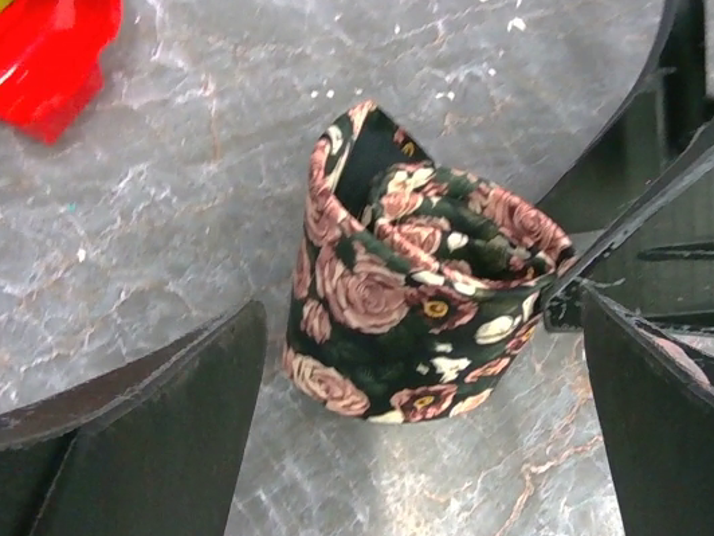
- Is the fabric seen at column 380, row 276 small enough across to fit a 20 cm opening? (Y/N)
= Y
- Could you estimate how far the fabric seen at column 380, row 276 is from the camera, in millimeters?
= 163
